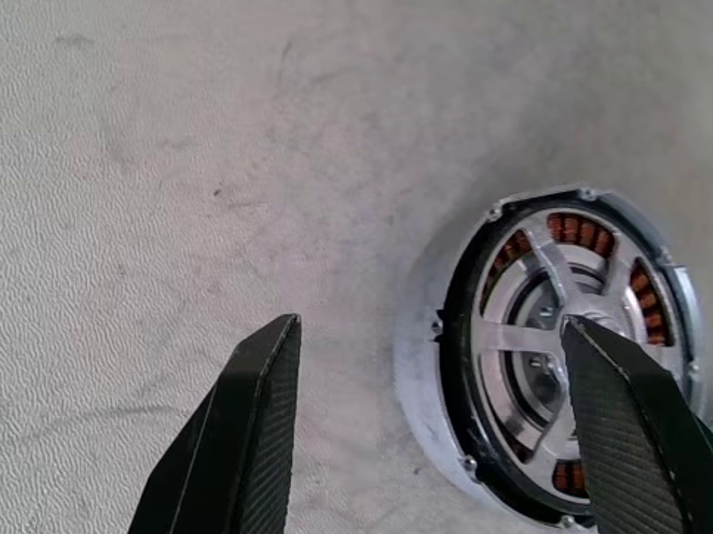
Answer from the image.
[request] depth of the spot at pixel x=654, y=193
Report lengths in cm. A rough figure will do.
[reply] 21 centimetres
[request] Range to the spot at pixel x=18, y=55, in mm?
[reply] 140 millimetres
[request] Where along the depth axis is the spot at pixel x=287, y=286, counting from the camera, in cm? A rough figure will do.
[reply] 16 centimetres
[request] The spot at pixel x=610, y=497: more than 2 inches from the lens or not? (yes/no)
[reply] Yes
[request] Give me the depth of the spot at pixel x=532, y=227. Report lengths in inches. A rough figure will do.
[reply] 6 inches
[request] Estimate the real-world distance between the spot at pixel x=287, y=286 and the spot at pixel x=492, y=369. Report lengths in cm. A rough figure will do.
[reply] 6 centimetres
